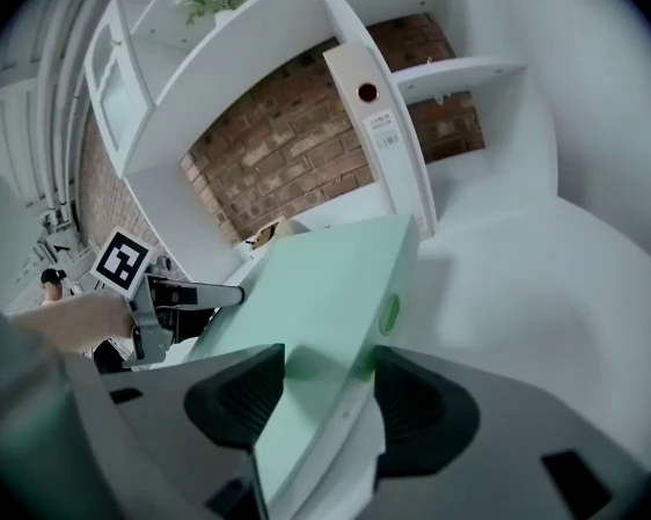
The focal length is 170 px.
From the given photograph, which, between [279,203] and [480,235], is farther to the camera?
[279,203]

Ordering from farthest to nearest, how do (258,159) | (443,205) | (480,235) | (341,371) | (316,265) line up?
1. (258,159)
2. (443,205)
3. (480,235)
4. (316,265)
5. (341,371)

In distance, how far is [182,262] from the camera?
1.619 feet

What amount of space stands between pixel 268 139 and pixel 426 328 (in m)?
0.665

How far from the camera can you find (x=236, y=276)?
0.604m

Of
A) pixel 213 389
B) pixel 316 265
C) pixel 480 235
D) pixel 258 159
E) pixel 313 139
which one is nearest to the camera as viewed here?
pixel 213 389

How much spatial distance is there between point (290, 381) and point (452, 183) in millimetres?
543

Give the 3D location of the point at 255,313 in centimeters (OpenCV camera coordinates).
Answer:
(-7.7, 5.9, 18.1)

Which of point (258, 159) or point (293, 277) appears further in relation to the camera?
point (258, 159)

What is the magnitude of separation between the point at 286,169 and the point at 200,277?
48.4 cm

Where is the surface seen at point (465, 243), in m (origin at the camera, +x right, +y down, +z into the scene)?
(0.211, -0.025, 0.222)

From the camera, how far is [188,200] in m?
0.550

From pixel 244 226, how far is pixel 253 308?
0.632m

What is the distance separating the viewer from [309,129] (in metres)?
0.473

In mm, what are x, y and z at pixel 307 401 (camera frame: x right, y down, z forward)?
(-12, 89, 91)

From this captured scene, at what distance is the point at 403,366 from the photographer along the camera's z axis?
0.216 feet

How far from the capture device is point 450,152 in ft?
1.371

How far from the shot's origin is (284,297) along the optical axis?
0.171m

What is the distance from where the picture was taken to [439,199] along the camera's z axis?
1.161ft

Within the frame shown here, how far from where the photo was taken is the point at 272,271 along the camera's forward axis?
216mm

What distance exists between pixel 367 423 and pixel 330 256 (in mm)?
171

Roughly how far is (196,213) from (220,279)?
10.78 inches

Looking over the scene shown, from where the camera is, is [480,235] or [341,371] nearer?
[341,371]
